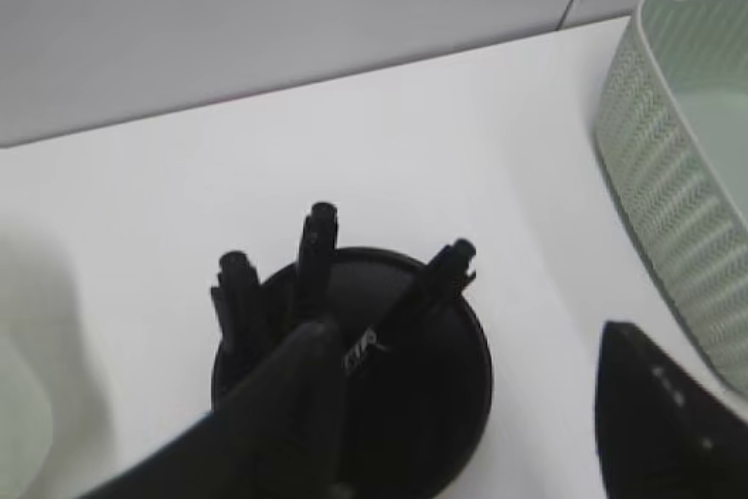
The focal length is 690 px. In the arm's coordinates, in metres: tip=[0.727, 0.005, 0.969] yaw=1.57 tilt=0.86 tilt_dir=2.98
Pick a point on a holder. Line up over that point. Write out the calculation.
Holder: at (418, 401)
Spot straight below the gripper: (371, 480)
Error right in the image ~ 0.007 m
Error up in the image ~ 0.019 m
Image right, in the arm's axes = (cos(yaw), sin(yaw)) = (cos(1.57), sin(1.57)) = (0.001, 1.000)
Image up, in the arm's axes = (-sin(yaw), cos(yaw)) = (-1.000, 0.001)
Move = error right * image right + error up * image up = 0.007 * (0.001, 1.000) + 0.019 * (-1.000, 0.001) = (-0.019, 0.007) m
Goal = tip + move = (0.727, 0.005) + (-0.019, 0.007) = (0.708, 0.012) m
Distance to move = sqrt((-0.019)**2 + 0.007**2) = 0.02025 m
Lined up before the move (within 0.02 m)? 0.02025 >= 0.02, so no
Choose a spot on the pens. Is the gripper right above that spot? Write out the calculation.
Pens: at (313, 240)
Spot straight below the gripper: (371, 480)
Error right in the image ~ -0.031 m
Error up in the image ~ 0.057 m
Image right, in the arm's axes = (cos(yaw), sin(yaw)) = (cos(1.57), sin(1.57)) = (0.001, 1.000)
Image up, in the arm's axes = (-sin(yaw), cos(yaw)) = (-1.000, 0.001)
Move = error right * image right + error up * image up = -0.031 * (0.001, 1.000) + 0.057 * (-1.000, 0.001) = (-0.057, -0.031) m
Goal = tip + move = (0.727, 0.005) + (-0.057, -0.031) = (0.670, -0.026) m
Distance to move = sqrt((-0.057)**2 + (-0.031)**2) = 0.065 m
Lined up (within 0.02 m)? 0.065 >= 0.02, so no
